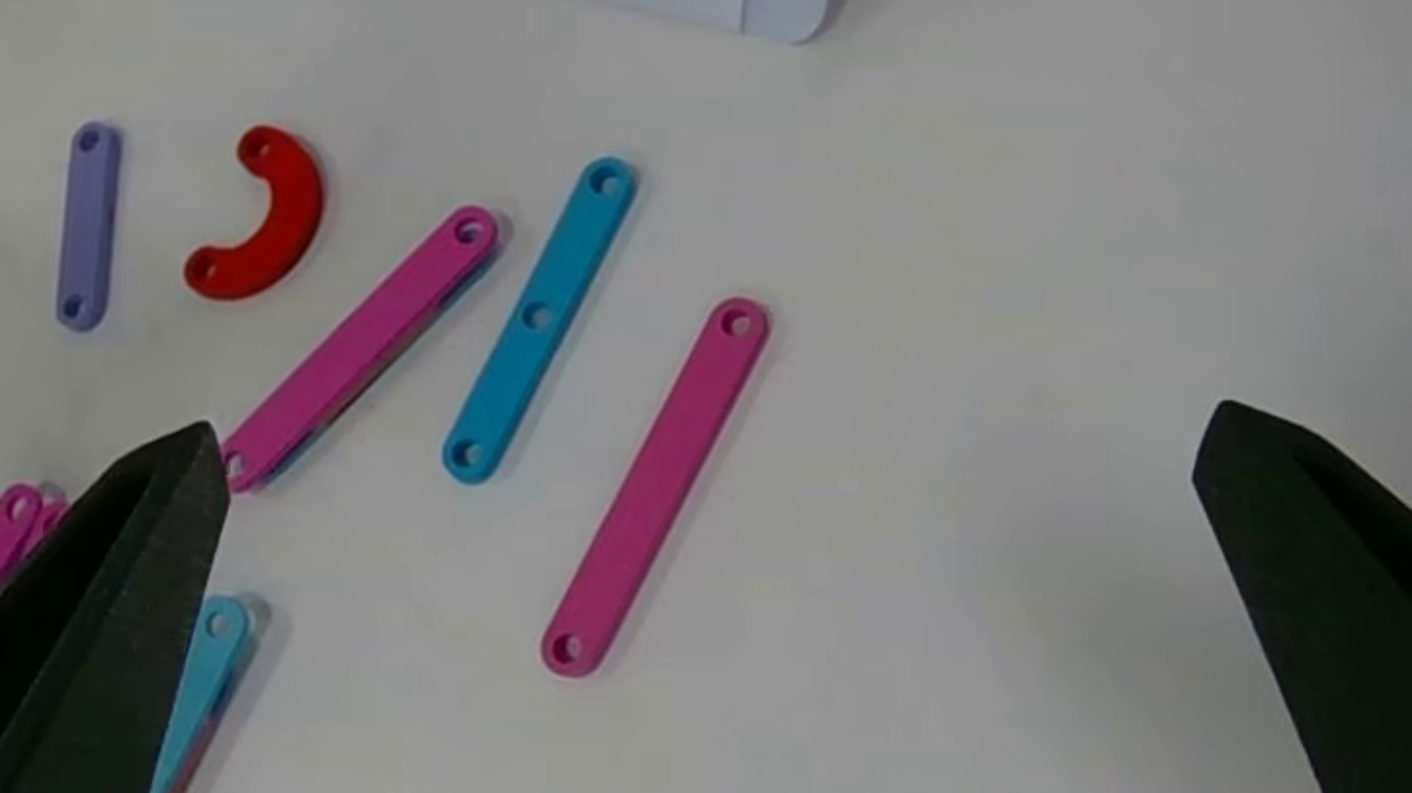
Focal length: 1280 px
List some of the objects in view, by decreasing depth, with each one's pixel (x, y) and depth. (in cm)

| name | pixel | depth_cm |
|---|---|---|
| blue plastic strip | [88, 229] | 49.3 |
| red curved plastic piece | [293, 178] | 46.6 |
| magenta plastic strip | [448, 260] | 43.2 |
| blue plastic strip | [493, 413] | 41.4 |
| magenta plastic strip | [709, 383] | 39.5 |

